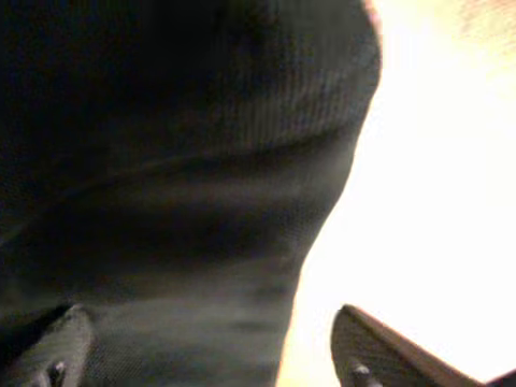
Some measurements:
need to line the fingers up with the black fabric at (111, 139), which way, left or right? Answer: I'd say left.
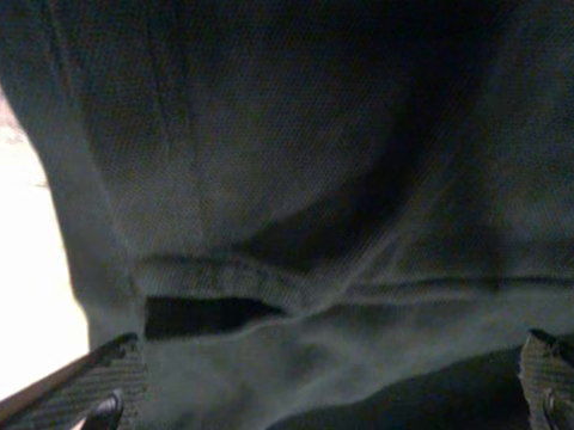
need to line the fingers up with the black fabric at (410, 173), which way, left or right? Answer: I'd say right.
